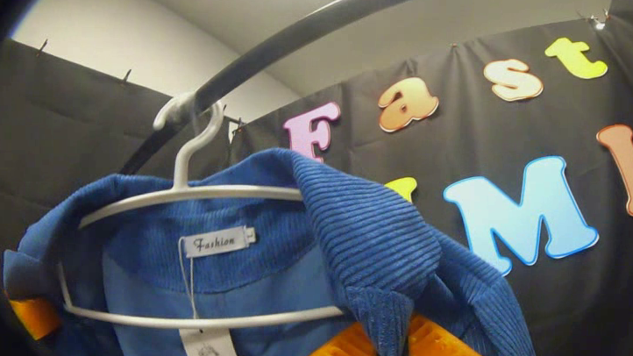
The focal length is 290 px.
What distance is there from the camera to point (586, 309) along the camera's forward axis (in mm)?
327

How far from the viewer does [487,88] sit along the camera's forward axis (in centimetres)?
74.2

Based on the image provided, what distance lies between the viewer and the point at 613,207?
0.37m

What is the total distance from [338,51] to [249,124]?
1.46m

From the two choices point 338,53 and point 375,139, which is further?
point 338,53

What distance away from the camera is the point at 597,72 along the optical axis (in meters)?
0.49

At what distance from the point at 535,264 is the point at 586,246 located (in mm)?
138

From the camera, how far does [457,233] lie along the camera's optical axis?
61.9 centimetres

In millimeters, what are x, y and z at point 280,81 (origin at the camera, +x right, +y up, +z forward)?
(-423, 1116, 2743)

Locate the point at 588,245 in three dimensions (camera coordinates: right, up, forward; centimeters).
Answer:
(59.1, -18.1, 38.5)

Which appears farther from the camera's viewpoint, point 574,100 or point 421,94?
point 421,94

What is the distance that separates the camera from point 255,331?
6.16 inches

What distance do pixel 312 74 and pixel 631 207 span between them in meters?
2.75

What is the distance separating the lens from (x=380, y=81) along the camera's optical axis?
1044 mm

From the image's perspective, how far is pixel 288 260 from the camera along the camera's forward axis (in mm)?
177

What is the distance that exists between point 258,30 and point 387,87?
1636mm

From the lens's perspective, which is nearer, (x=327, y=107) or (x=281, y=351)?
(x=281, y=351)
